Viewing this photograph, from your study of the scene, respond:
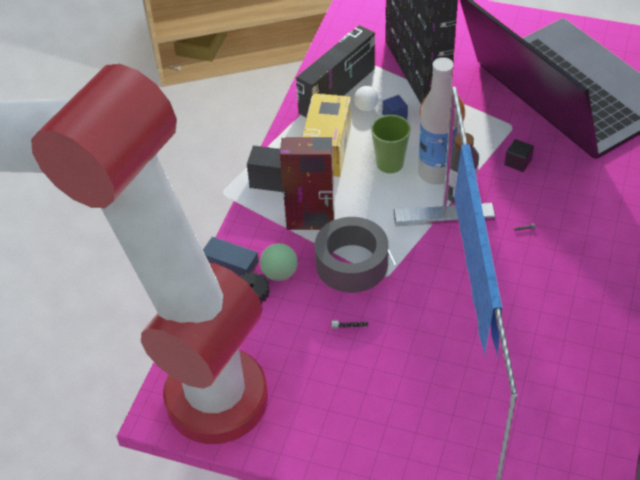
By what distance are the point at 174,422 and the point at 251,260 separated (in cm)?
29.9

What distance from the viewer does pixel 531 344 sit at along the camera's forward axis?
5.187 feet

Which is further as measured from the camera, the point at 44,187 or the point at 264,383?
the point at 44,187

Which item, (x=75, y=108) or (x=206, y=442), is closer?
(x=75, y=108)

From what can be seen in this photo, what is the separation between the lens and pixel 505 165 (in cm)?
181.3

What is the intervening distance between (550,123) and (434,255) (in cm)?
36.3

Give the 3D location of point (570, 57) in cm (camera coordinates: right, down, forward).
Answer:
(45.3, -33.0, 196.9)

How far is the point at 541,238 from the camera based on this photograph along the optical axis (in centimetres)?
171.0

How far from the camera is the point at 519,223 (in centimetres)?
173.2

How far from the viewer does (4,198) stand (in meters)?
2.656

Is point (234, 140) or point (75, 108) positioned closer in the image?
point (75, 108)

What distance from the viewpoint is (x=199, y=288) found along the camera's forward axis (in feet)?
4.323

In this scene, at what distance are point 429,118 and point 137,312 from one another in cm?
98.9

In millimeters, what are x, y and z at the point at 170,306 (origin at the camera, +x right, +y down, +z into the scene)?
(-181, 81, 1320)

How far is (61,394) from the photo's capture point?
2.283 meters

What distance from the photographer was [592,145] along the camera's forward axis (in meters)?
1.781

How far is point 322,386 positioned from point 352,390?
0.043 meters

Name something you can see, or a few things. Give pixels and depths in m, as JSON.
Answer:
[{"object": "block", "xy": [395, 107], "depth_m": 1.869}, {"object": "laptop", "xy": [558, 86], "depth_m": 1.727}]
